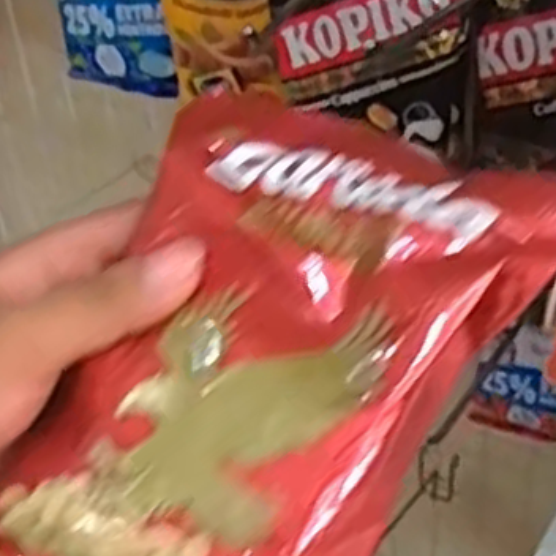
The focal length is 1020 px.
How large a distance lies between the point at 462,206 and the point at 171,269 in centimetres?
9.6

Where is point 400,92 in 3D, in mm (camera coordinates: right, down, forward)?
(84, -127, 707)

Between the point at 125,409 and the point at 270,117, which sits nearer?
the point at 125,409

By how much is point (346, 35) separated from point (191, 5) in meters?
0.16

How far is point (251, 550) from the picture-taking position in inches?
10.88

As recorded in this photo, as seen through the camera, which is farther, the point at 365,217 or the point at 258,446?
the point at 365,217

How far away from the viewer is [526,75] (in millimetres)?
688

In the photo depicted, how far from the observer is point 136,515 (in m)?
0.29

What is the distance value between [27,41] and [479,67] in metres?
0.52

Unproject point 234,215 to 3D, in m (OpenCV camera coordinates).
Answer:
(-0.014, -0.020, 0.331)

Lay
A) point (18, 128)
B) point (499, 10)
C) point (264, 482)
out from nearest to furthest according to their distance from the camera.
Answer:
point (264, 482)
point (499, 10)
point (18, 128)

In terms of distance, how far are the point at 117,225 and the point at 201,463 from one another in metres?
0.11

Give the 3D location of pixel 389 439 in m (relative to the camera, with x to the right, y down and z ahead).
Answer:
(0.031, 0.045, 0.282)

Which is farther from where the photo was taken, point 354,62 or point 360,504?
point 354,62

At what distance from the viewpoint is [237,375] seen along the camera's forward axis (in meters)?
0.30

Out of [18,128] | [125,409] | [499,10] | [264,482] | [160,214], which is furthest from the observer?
[18,128]

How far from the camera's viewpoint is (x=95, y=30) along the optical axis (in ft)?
2.90

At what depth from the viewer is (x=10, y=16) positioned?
102.6 cm

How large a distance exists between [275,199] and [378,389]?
0.09 m

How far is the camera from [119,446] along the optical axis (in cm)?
30.6

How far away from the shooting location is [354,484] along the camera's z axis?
0.924ft

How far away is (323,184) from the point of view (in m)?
0.33

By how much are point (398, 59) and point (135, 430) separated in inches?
17.82
